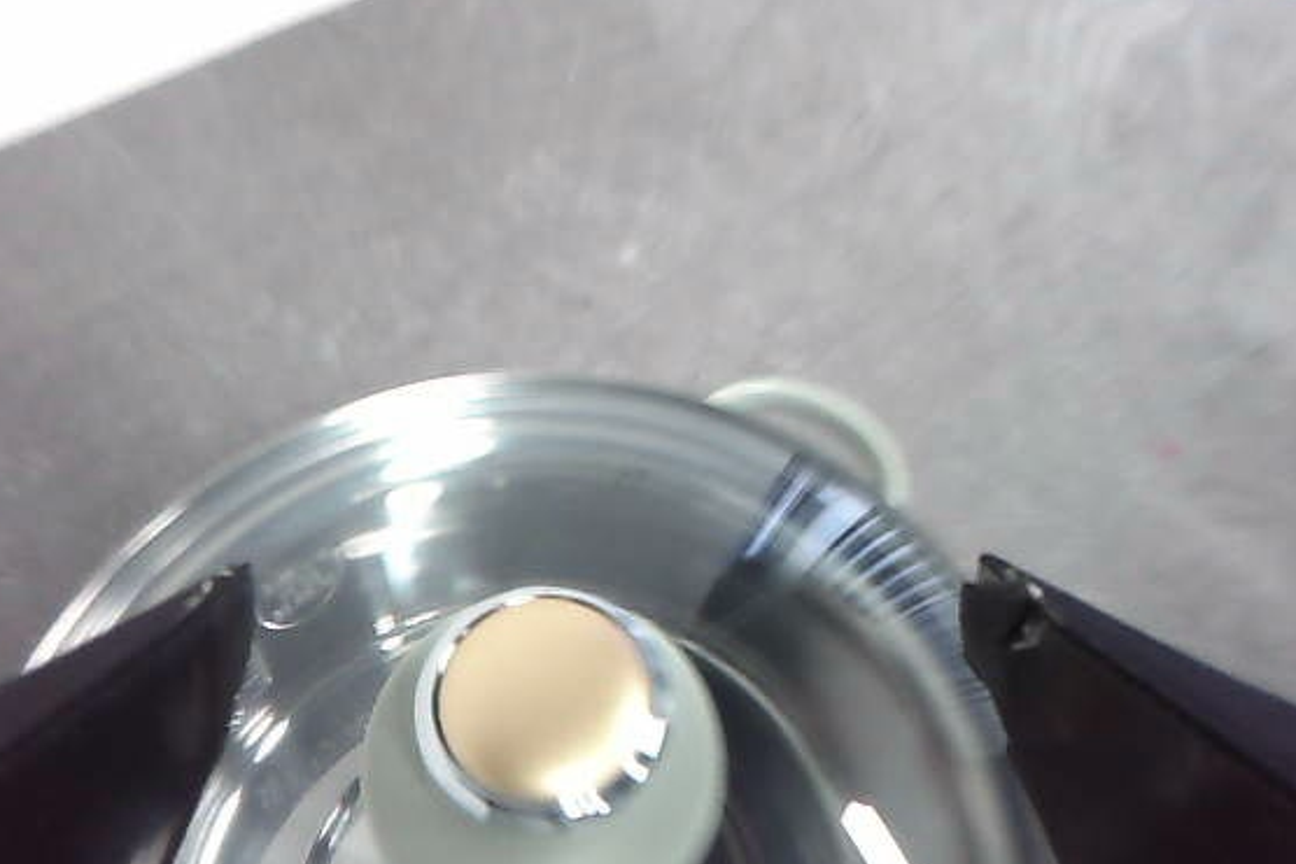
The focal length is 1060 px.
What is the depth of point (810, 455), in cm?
30.9
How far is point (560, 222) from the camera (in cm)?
55.6
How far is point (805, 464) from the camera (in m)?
0.31
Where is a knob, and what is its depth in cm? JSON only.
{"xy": [544, 755], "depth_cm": 18.8}
